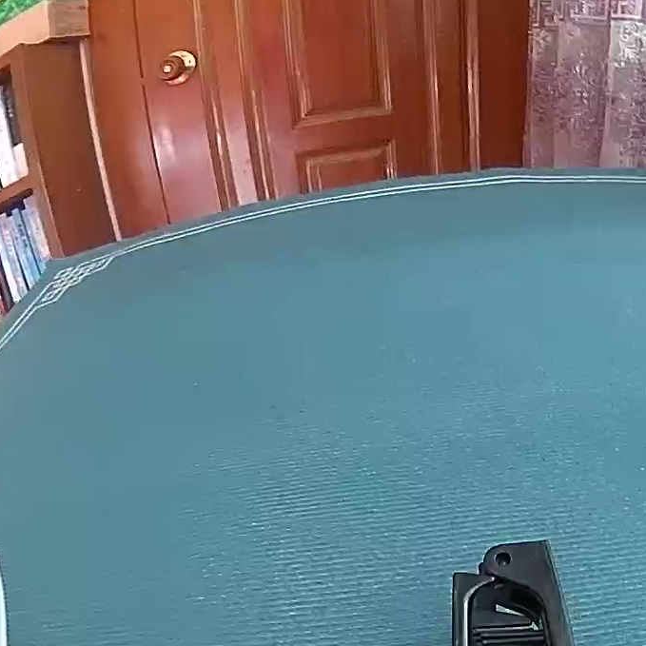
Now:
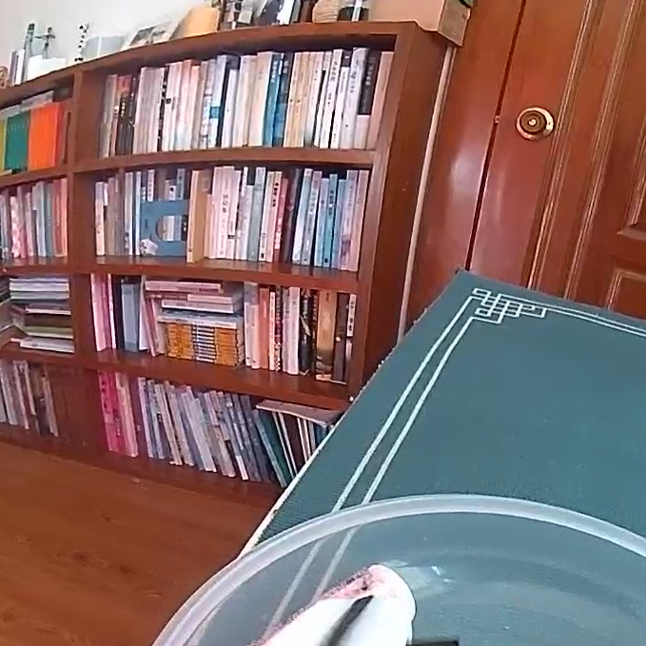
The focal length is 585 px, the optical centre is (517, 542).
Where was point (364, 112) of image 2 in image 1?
[17, 142]
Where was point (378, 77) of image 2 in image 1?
[16, 106]
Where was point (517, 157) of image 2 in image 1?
[172, 106]
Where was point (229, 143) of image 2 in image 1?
out of view
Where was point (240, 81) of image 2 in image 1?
out of view
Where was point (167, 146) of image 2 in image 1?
out of view
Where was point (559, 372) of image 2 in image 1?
[73, 324]
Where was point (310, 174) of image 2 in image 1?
out of view
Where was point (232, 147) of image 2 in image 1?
out of view
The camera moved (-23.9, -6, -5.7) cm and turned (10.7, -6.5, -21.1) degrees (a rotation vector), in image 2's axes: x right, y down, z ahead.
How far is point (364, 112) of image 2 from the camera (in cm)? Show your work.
Match in image 1: (17, 142)
Lens distortion: too large to triangulate
Depth: about 82.5 cm
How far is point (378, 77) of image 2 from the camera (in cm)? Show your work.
Match in image 1: (16, 106)
Lens distortion: too large to triangulate
Depth: about 78.0 cm
